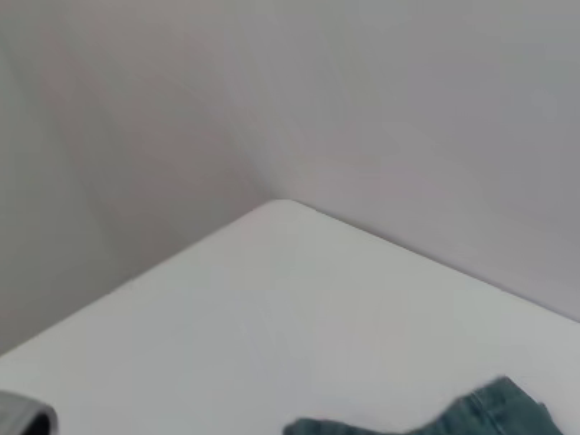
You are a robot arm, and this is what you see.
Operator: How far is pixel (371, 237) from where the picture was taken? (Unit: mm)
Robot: about 815mm
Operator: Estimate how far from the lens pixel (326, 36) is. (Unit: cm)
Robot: about 67.2cm
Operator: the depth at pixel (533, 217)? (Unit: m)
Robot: about 0.590m
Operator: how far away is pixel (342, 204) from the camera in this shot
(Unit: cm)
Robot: about 82.5cm
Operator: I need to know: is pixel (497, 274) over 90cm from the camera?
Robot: no
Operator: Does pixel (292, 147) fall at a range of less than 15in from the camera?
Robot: no
